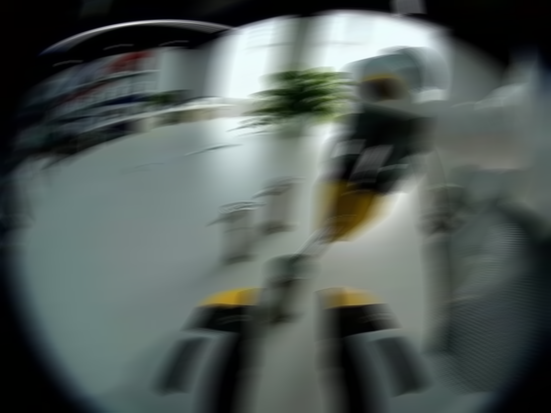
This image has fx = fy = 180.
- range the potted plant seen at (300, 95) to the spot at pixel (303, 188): 574 mm
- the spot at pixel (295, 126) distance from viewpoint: 773 mm
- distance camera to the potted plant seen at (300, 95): 680 mm
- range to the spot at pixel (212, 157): 408 mm
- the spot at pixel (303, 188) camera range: 341 mm
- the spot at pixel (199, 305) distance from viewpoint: 127 mm
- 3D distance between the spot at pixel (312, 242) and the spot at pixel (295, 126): 693 mm
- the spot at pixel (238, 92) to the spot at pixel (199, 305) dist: 3992 mm
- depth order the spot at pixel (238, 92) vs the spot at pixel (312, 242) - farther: the spot at pixel (238, 92)
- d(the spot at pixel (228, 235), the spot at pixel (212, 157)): 280 mm
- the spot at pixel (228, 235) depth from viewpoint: 207 mm
